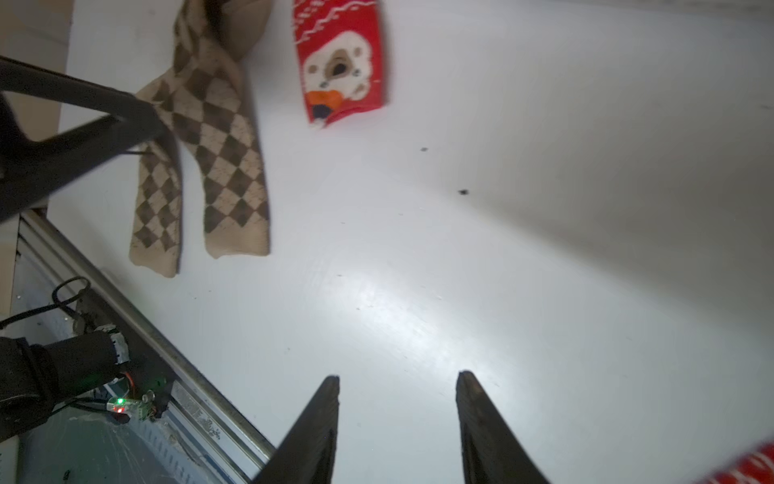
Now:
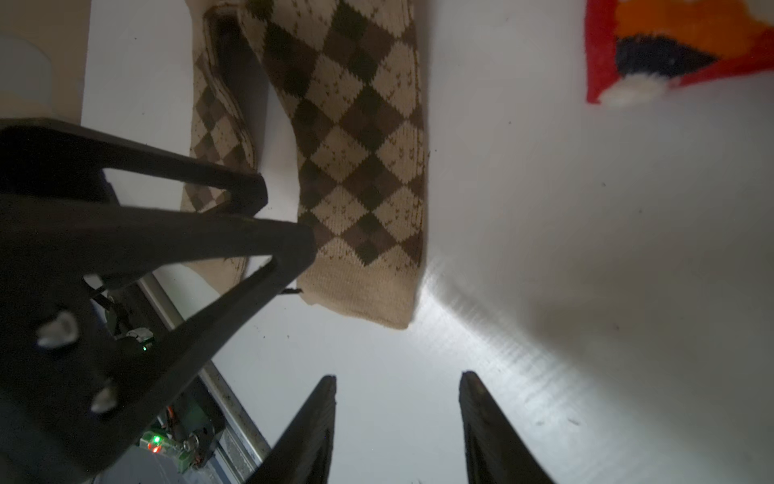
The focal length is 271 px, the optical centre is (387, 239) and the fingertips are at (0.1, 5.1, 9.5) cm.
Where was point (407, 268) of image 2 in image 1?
[260, 221]
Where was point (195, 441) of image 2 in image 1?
[151, 395]
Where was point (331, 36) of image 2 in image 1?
[205, 114]
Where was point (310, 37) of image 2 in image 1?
[194, 116]
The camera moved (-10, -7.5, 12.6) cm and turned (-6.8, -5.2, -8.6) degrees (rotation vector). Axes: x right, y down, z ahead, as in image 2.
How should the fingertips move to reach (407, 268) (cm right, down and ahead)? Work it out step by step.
Same point in image 1: (260, 221)
Lens distortion: small
With the camera's turn undone = (260, 221) rotated by (6.8, 5.2, 8.6) degrees = (293, 173)
Parallax in x = 293 − 407 = -114 px
Pixels from centre = 293 − 387 = -94 px
Depth = (focal length × move right − pixels from centre × move ahead) / parallax = (271 × (-10) − (-94) × 12.6) / (-114) = (-2710 − (-1184.4)) / (-114) = -1525.6 / (-114) = 13.4 cm
Right of the camera = (x − centre x) × depth / focal length = (407 − 387) × 13.4 / 271 = 1.0 cm
Down from the camera = (y − centre y) × depth / focal length = (268 − 239) × 13.4 / 271 = 1.4 cm
Offset = (right, down, depth) − fingertips = (1.0, 1.4, 13.4) − (0.1, 5.1, 9.5) = (0.9, -3.7, 3.9) cm
Is that point where the fingertips would close? no
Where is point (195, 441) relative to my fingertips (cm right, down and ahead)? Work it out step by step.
Same point in image 1: (151, 395)
Lens distortion: small
With the camera's turn undone = (151, 395) rotated by (6.8, 5.2, 8.6) degrees = (185, 316)
Parallax in y = 316 − 441 = -125 px
Pixels from centre = 316 − 239 = 77 px
Depth = (focal length × move down − pixels from centre × move ahead) / parallax = (271 × (-7.5) − 77 × 12.6) / (-125) = (-2032.5 − 970.2) / (-125) = -3002.7 / (-125) = 24.0 cm
Right of the camera ≈ -17.1 cm
Down from the camera ≈ 16.7 cm
Offset = (right, down, depth) − fingertips = (-17.1, 16.7, 24.0) − (0.1, 5.1, 9.5) = (-17.2, 11.6, 14.5) cm
Is that point where the fingertips would close? no
